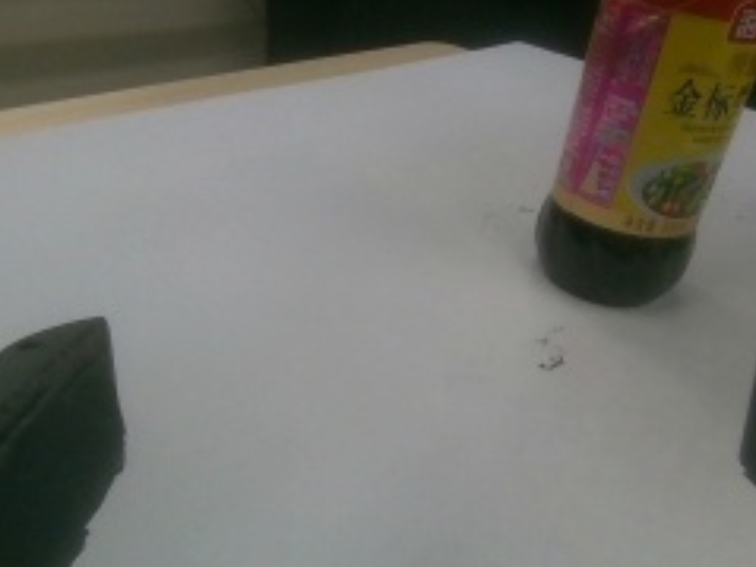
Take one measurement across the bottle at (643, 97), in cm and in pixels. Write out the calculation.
Real span ≈ 5.8 cm
Endpoints: (579, 80), (735, 122)
Span in pixels = sqrt((735 - 579)^2 + (122 - 80)^2) = 162 px
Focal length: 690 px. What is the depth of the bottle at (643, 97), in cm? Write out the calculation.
Depth = focal length * real span / span in pixels = 690 * 5.8 / 162 = 24.7 cm
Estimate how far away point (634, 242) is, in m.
0.273
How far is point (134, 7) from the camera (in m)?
1.596
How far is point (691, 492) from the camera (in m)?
0.208
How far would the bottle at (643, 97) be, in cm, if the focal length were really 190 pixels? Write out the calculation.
Depth = focal length * real span / span in pixels = 190 * 5.8 / 162 = 6.8 cm
